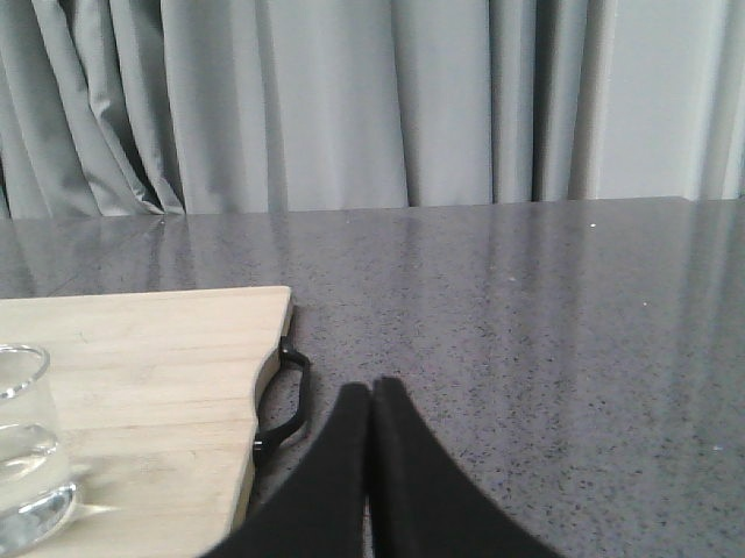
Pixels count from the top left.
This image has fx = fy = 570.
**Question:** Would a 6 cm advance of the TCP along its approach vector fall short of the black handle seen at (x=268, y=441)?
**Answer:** yep

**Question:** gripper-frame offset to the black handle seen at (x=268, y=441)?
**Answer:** left 4.9 cm, then down 9.7 cm, then forward 12.1 cm

